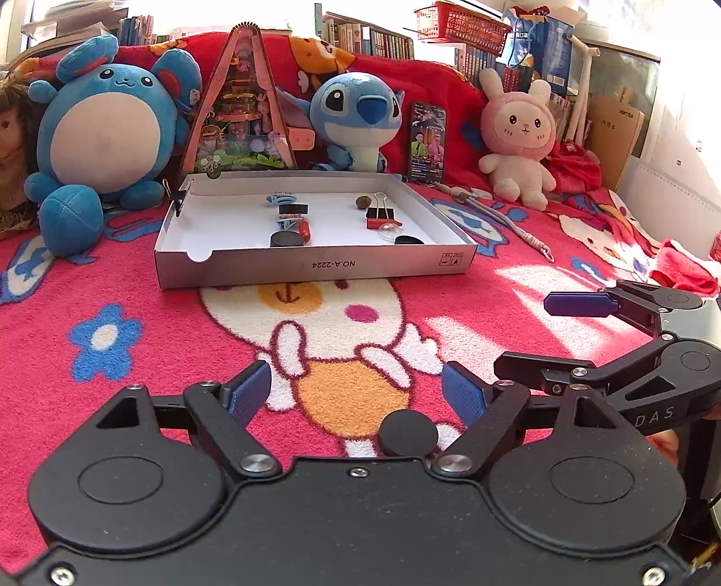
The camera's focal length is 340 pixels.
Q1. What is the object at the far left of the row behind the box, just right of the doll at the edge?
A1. A round blue plush toy

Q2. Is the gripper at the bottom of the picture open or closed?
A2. Open

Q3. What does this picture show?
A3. A black gripper reaches over a red patterned blanket holding a shallow white box of small items, with plush toys lined up behind it and another gripper on the right.

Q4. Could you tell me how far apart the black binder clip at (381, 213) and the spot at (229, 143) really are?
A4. ~0.234 m

